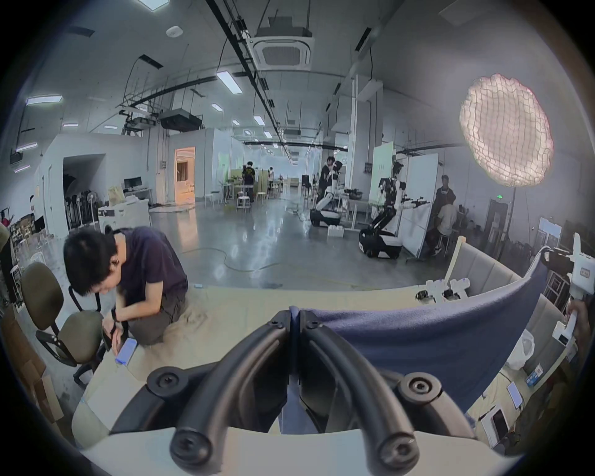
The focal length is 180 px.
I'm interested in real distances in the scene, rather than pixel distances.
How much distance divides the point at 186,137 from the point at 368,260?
7.294 meters

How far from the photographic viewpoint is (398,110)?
15.872ft

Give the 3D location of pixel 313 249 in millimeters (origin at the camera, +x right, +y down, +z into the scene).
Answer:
(246, 180, 2783)

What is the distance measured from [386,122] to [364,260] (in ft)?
19.635

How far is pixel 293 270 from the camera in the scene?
2.146m

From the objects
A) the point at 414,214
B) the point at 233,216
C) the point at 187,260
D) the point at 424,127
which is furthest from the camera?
the point at 424,127

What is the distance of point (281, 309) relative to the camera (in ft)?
2.729

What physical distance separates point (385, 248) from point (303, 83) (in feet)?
19.423

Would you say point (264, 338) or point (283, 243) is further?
point (283, 243)

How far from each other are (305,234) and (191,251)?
2.105 metres

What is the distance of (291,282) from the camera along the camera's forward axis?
1.892m

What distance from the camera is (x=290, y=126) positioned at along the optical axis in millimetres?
6703

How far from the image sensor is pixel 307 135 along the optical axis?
656.2 centimetres

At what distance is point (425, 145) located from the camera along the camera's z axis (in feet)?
18.658

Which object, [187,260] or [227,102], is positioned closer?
[187,260]

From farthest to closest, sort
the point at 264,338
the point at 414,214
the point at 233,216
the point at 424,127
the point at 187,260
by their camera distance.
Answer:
the point at 424,127 > the point at 233,216 > the point at 414,214 > the point at 187,260 > the point at 264,338

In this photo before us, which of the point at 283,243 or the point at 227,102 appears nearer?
the point at 283,243

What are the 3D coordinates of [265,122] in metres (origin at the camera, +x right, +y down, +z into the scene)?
(-1.339, -4.734, 6.084)

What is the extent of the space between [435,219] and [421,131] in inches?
218.05

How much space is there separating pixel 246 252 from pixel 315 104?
6680 mm

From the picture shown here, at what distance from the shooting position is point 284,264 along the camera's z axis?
2.256 metres

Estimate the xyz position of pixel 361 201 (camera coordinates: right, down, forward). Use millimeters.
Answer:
(1421, -827, 3738)

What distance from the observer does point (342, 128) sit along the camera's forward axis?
588.1 centimetres
